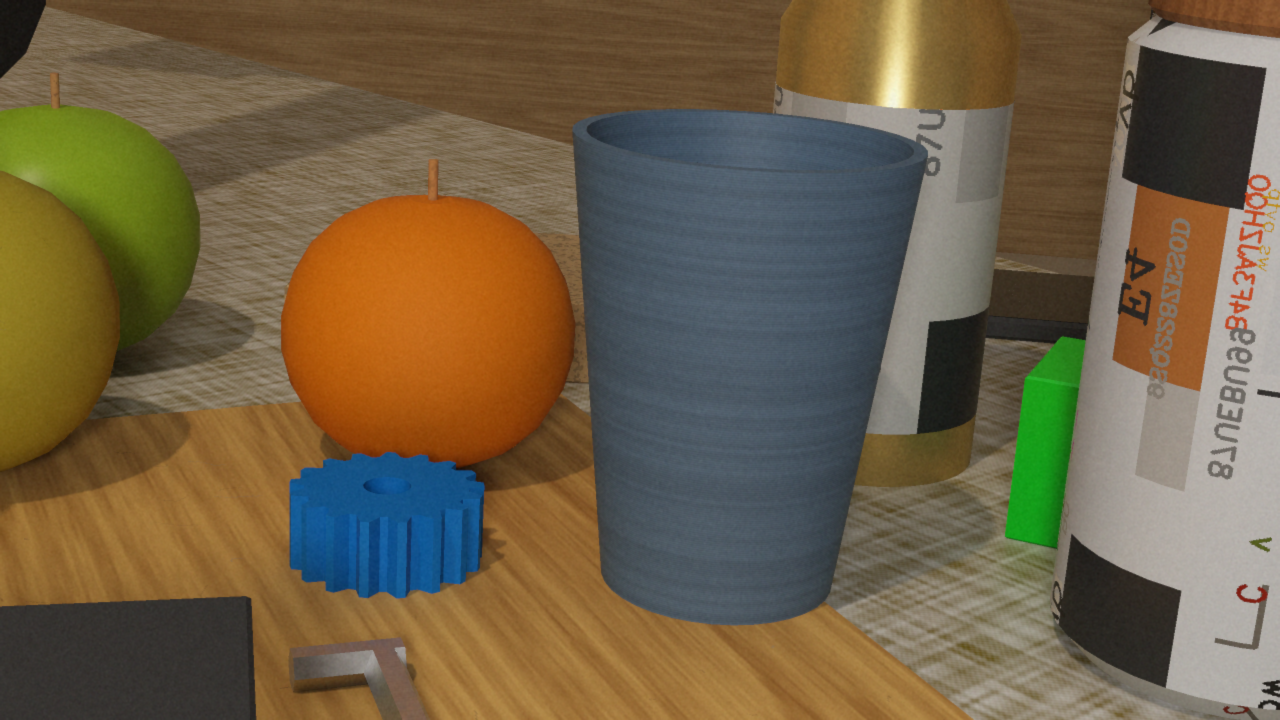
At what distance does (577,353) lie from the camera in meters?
0.534

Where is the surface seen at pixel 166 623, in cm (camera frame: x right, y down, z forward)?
(-6.7, 3.7, 24.6)

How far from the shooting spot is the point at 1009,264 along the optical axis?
728 millimetres

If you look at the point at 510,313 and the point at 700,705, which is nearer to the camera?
the point at 700,705

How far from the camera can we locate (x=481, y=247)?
42.4 cm

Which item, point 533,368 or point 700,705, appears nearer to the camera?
point 700,705

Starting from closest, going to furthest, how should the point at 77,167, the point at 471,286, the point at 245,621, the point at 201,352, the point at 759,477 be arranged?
the point at 245,621 < the point at 759,477 < the point at 471,286 < the point at 77,167 < the point at 201,352

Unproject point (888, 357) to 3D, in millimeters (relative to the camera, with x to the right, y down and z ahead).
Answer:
(65, -1, 455)

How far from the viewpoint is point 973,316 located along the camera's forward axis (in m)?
0.464

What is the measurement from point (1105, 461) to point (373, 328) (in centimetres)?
17.2

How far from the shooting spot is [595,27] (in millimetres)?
3557

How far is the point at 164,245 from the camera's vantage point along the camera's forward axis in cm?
50.8

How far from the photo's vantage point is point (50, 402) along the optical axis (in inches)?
16.05

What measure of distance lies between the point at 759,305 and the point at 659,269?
0.021 metres

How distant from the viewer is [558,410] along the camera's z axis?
0.504 metres

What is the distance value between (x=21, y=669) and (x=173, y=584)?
147mm

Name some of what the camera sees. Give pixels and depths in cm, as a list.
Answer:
- gear [385,524]: 37.4 cm

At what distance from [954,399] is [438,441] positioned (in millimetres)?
141
